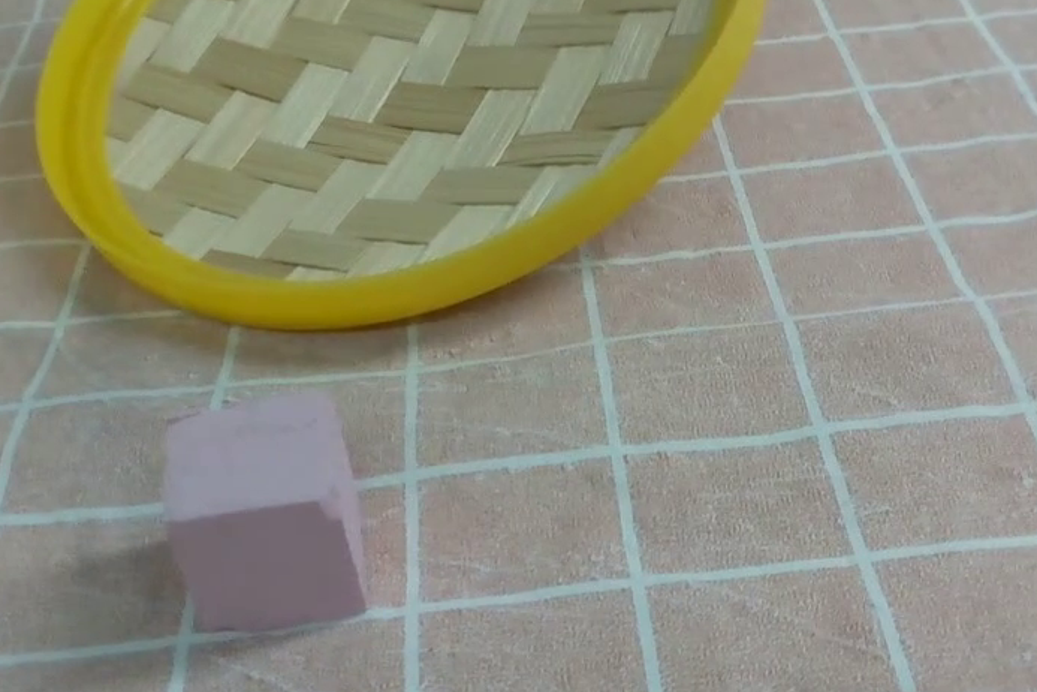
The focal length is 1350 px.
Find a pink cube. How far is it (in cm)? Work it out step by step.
Location: (262, 514)
Edge pixels: (243, 401), (283, 628)
Span in the image = √((283 − 243)² + (628 − 401)²) = 230 px
Real span ≈ 4.9 cm
Distance = focal length × real span / span in the image = 1350 × 4.9 / 230 = 28.8 cm
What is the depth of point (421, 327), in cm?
36.5
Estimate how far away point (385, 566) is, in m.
0.299
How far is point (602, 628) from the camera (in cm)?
28.2
